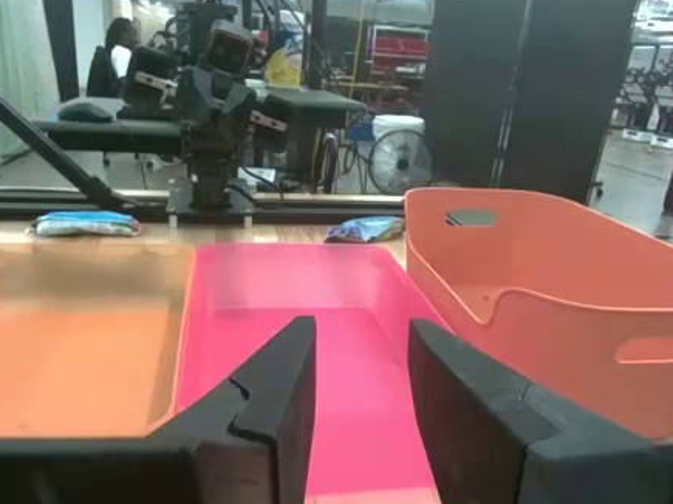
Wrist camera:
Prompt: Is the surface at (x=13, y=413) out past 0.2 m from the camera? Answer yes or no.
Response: yes

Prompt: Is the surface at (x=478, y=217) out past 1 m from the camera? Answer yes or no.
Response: no

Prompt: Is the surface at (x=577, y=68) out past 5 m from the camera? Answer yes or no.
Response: no

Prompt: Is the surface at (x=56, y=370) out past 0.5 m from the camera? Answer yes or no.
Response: no

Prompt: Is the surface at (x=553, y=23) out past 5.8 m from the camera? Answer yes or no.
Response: no

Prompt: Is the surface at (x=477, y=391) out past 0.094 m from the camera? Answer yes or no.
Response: no

